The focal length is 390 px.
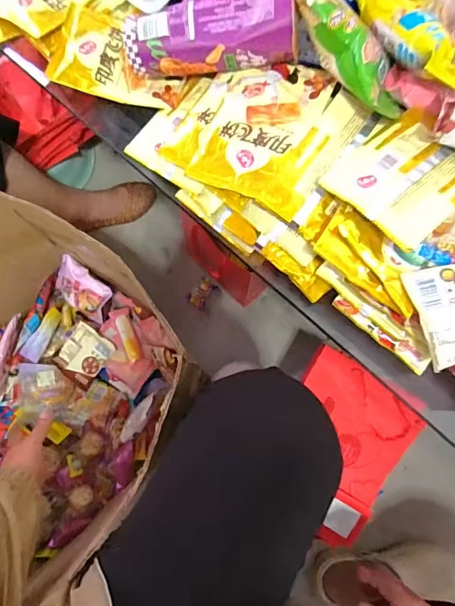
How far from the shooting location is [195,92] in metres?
0.439

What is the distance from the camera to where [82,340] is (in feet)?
2.336

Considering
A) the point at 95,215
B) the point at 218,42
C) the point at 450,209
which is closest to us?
the point at 450,209

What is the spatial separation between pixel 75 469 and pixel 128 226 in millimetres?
533

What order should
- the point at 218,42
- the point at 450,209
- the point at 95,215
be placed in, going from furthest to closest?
the point at 95,215
the point at 218,42
the point at 450,209

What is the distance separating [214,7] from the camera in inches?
15.08

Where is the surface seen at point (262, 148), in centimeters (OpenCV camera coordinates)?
(3.4, -15.2, 39.2)

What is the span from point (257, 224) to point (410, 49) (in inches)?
8.28

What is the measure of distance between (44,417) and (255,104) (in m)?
0.512

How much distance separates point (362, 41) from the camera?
36.7cm

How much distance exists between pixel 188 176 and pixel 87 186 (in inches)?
25.47

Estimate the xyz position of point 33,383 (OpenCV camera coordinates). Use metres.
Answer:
(-0.344, 0.144, 0.682)

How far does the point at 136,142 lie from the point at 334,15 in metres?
0.223

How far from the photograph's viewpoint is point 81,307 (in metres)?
0.727

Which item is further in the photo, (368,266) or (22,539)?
(22,539)

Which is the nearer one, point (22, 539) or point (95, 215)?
point (22, 539)

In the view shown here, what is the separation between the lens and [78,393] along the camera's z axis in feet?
2.346

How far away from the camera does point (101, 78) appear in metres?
0.445

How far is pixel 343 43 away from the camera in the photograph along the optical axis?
364 millimetres

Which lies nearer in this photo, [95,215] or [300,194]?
[300,194]

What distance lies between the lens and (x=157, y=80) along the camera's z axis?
0.450 meters

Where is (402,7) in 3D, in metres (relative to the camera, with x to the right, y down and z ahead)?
(0.167, -0.282, 0.389)

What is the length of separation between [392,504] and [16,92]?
3.694 feet
